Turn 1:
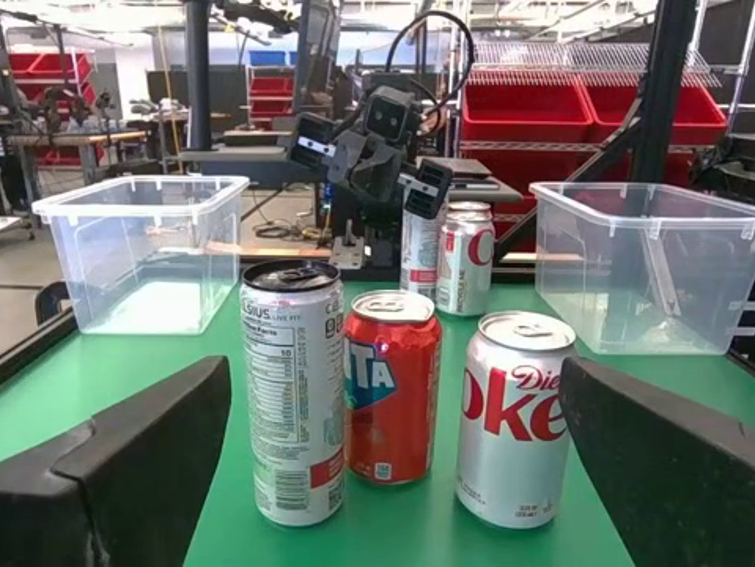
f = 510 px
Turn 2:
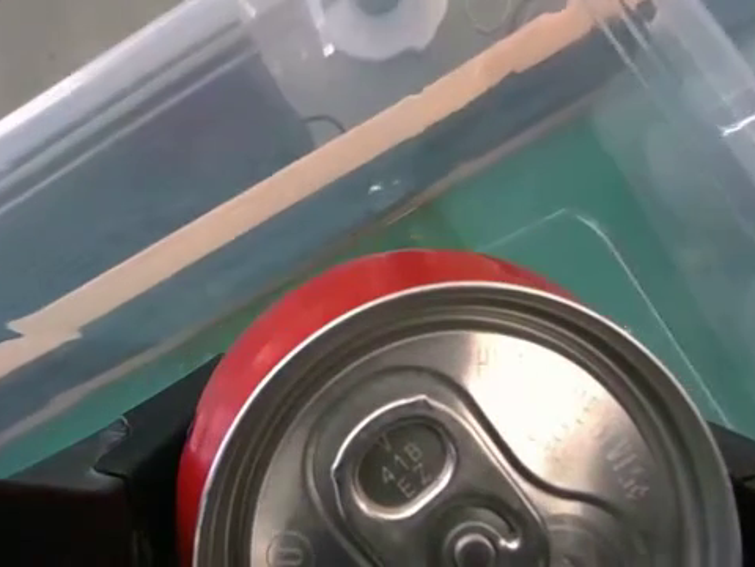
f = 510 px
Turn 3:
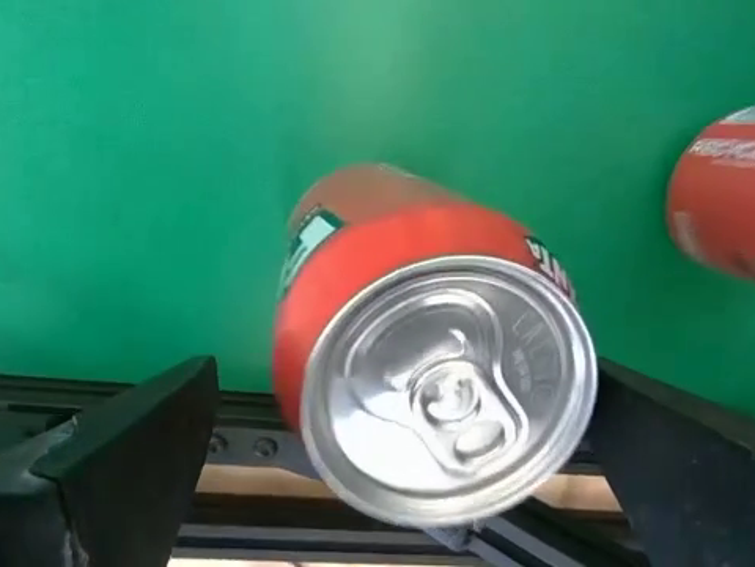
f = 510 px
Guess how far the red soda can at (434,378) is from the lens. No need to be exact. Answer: 91 millimetres.
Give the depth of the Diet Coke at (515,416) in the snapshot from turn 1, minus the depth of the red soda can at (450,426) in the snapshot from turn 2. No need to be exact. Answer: 212 millimetres.
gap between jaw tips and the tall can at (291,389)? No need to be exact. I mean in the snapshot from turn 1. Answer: 172 millimetres.
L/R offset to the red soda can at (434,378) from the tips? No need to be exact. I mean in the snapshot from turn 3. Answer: 5 millimetres to the right.
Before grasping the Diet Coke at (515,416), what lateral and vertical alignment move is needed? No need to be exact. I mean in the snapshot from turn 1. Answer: 79 millimetres to the right; 105 millimetres down.
